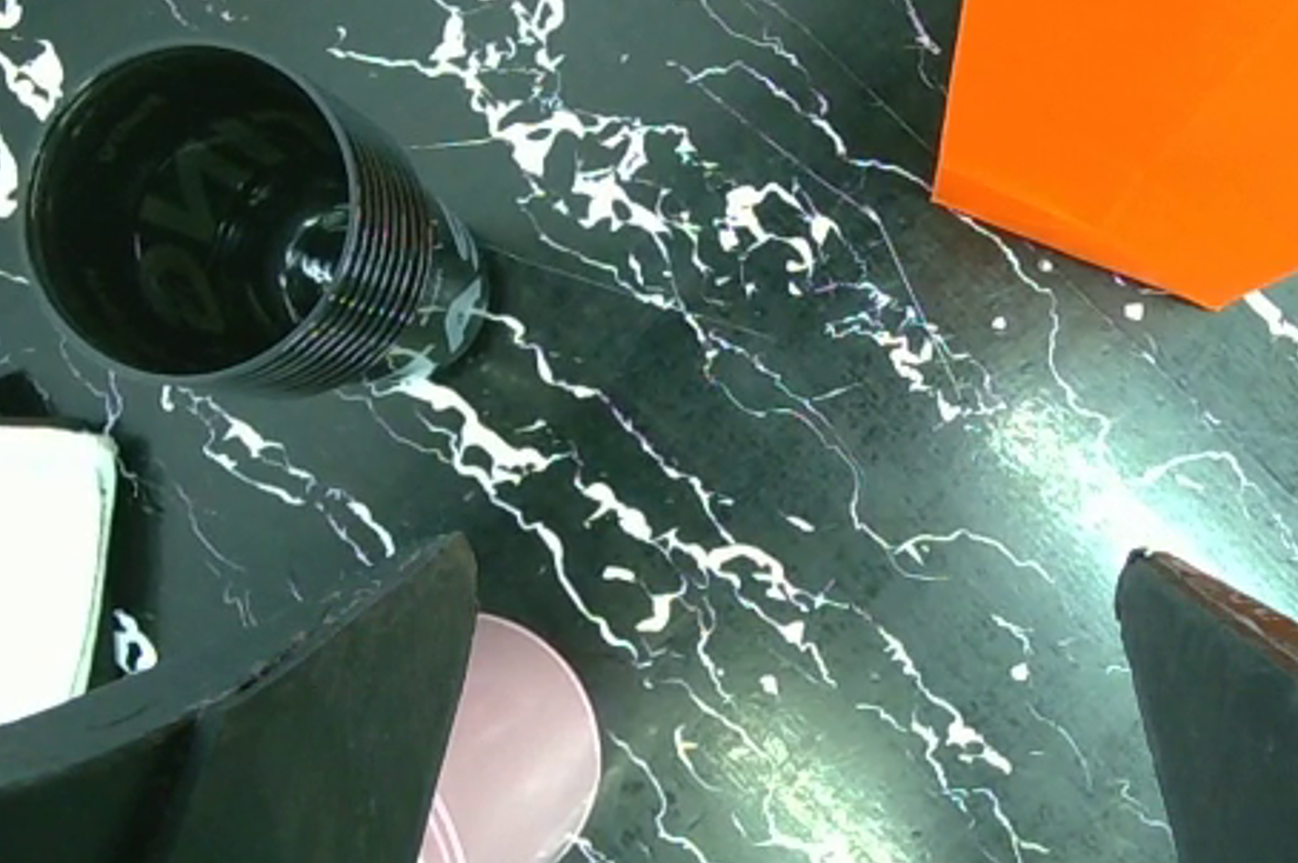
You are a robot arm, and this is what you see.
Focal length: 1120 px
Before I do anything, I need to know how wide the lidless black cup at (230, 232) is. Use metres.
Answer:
0.086 metres
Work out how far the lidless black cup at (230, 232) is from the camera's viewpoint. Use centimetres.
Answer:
35.0 centimetres
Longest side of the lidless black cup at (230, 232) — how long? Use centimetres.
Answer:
12.9 centimetres
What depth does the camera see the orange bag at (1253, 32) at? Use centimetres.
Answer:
19.5 centimetres
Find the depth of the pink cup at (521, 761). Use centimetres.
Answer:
34.0 centimetres
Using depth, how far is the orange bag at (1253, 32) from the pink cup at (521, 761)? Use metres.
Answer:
0.279 metres
